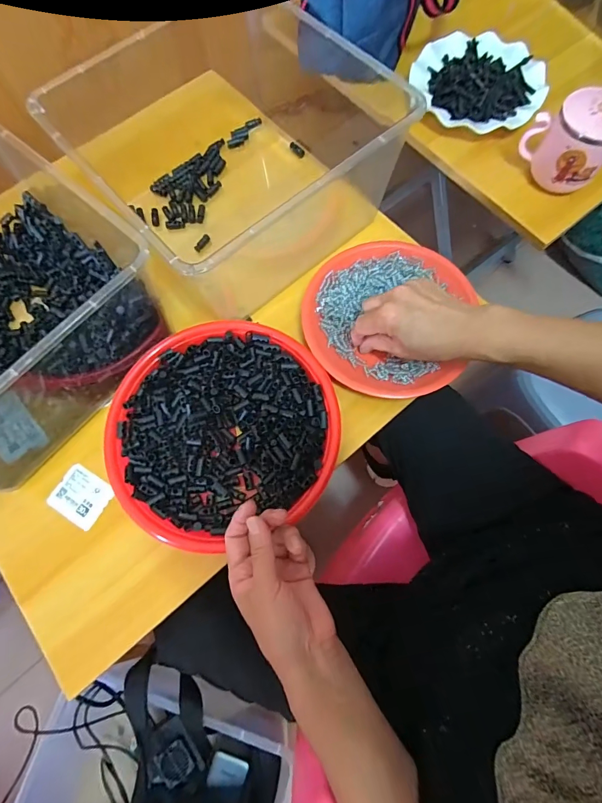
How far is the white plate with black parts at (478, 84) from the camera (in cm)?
54.1
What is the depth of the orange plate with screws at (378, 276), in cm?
44.4
